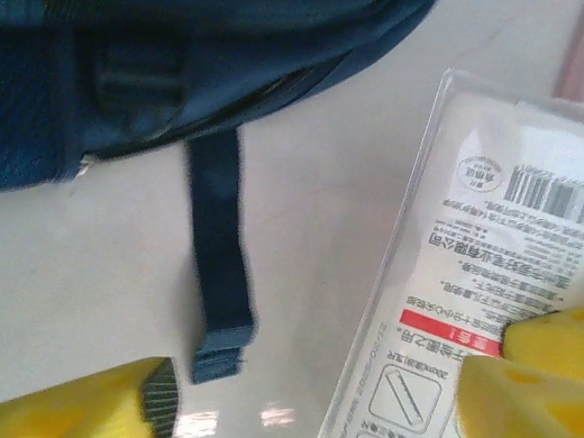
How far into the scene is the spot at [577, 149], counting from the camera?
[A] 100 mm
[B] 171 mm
[B]
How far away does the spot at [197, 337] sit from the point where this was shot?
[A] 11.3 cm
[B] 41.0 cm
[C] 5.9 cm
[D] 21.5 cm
[D]
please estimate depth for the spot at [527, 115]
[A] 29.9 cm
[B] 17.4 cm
[B]
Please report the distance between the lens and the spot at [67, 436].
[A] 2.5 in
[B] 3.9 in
[A]
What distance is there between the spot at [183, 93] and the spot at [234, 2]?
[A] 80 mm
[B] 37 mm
[B]
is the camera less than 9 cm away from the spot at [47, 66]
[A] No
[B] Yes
[A]
